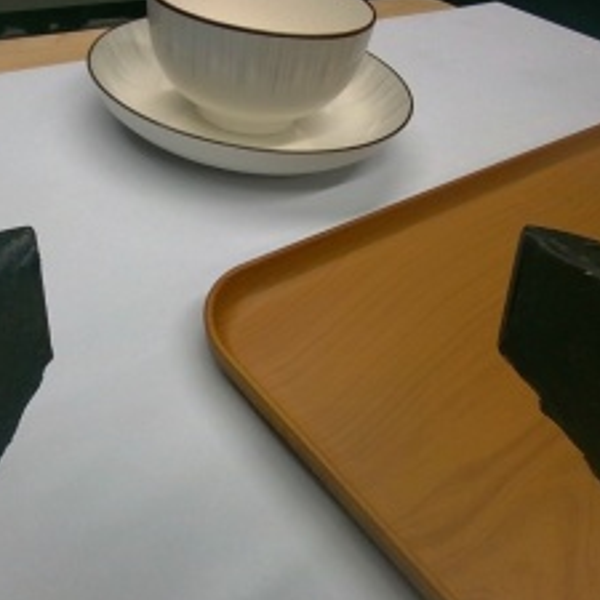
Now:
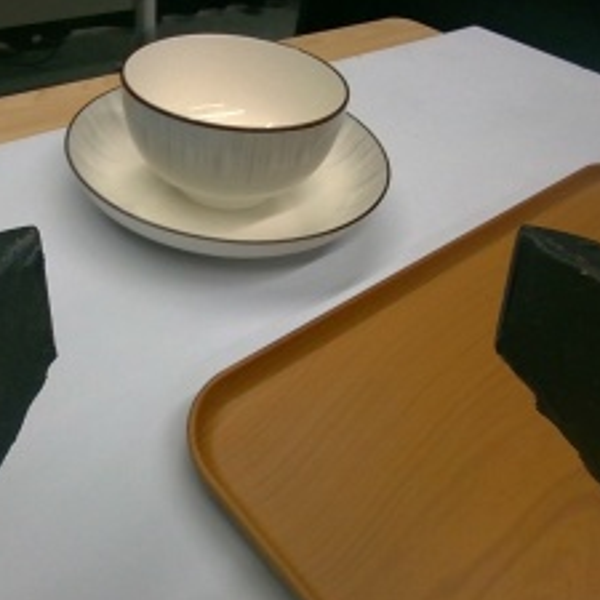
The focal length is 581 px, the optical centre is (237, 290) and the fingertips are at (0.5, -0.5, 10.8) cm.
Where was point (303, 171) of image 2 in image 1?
[326, 94]
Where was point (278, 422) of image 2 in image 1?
[296, 318]
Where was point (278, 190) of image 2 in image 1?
[301, 112]
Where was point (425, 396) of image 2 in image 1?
[441, 308]
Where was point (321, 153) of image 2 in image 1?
[344, 78]
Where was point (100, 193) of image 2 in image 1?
[122, 102]
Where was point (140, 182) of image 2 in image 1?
[163, 106]
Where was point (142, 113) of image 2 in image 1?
[168, 20]
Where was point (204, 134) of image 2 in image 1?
[228, 41]
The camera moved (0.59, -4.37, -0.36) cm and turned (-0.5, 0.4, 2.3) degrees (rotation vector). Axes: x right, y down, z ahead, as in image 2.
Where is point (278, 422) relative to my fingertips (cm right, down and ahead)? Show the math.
Same point in image 1: (296, 318)
Lens distortion: small
Without the rotation = (296, 318) rotated by (0.5, -0.4, -2.3) degrees = (293, 311)
Shift in y = 311 - 422 = -111 px
Pixels from centre = 311 - 290 = 21 px
Depth = (focal length × move down - pixels from centre × move ahead) / shift = (581 × (-4.37) - 21 × (-0.36)) / (-111) = (-2538.97 - (-7.56)) / (-111) = -2531.41 / (-111) = 22.8 cm
Right of the camera = (x - centre x) × depth / focal length = (278 - 237) × 22.8 / 581 = 1.6 cm
Down from the camera = (y - centre y) × depth / focal length = (422 - 290) × 22.8 / 581 = 5.2 cm
Offset = (right, down, depth) - fingertips = (1.6, 5.2, 22.8) - (0.5, -0.5, 10.8) = (1.1, 5.7, 12.0) cm
If I closed now, would that point be between the fingertips? no
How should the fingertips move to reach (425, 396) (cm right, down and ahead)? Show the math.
Same point in image 1: (441, 308)
Lens distortion: small
Without the rotation = (441, 308) rotated by (0.5, -0.4, -2.3) degrees = (437, 295)
Shift in y = 295 - 396 = -101 px
Pixels from centre = 295 - 290 = 5 px
Depth = (focal length × move down - pixels from centre × move ahead) / shift = (581 × (-4.37) - 5 × (-0.36)) / (-101) = (-2538.97 - (-1.8)) / (-101) = -2537.17 / (-101) = 25.1 cm
Right of the camera = (x - centre x) × depth / focal length = (425 - 237) × 25.1 / 581 = 8.1 cm
Down from the camera = (y - centre y) × depth / focal length = (396 - 290) × 25.1 / 581 = 4.6 cm
Offset = (right, down, depth) - fingertips = (8.1, 4.6, 25.1) - (0.5, -0.5, 10.8) = (7.6, 5.1, 14.3) cm
If I closed now, would that point be between the fingertips? no
